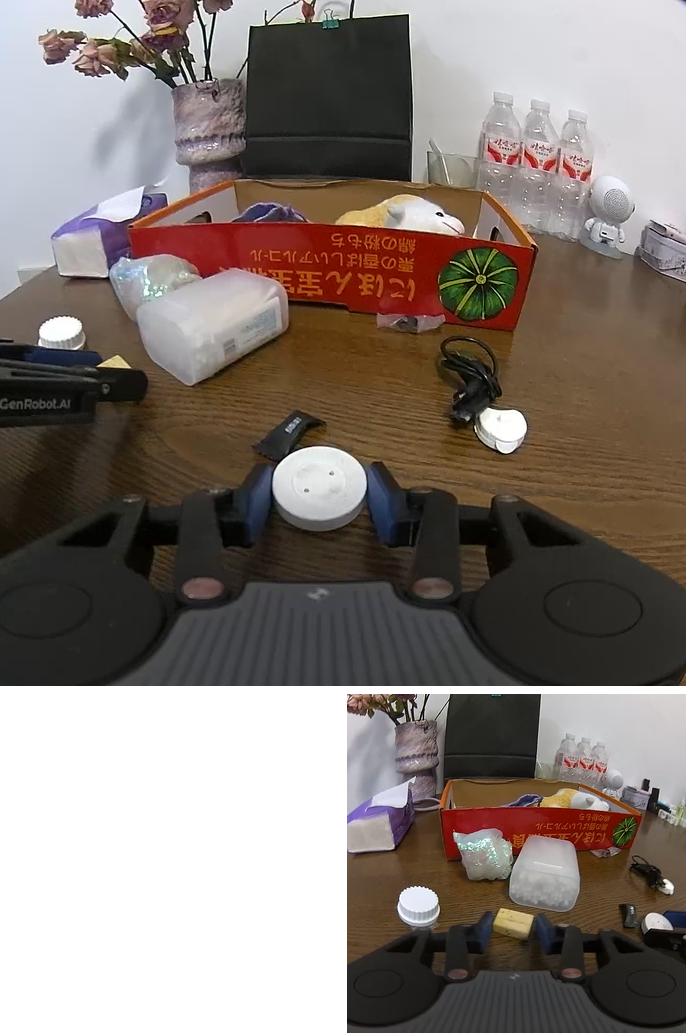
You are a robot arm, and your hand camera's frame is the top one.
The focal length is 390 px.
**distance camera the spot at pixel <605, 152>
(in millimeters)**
503

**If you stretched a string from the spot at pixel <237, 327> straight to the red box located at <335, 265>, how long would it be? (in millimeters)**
90

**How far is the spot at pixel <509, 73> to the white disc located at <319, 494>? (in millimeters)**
676

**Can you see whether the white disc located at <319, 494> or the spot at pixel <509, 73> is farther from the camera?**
spot at pixel <509, 73>

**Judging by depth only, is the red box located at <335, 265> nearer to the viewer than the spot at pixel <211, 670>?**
No.

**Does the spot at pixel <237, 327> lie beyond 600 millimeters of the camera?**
No.

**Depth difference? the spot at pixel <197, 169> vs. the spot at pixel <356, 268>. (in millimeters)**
315

